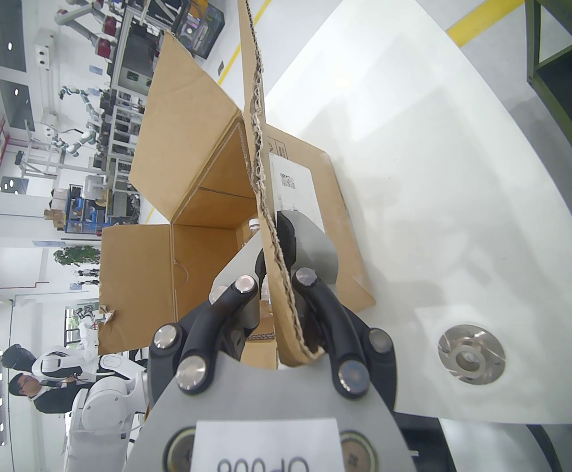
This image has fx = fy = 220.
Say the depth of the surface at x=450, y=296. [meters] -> 0.212m
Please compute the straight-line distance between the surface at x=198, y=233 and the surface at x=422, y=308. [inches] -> 16.6in
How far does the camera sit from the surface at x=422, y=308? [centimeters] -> 23.1cm
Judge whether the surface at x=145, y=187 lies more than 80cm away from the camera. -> no
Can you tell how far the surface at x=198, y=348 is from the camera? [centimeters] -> 6.3cm
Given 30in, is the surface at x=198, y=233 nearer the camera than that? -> yes
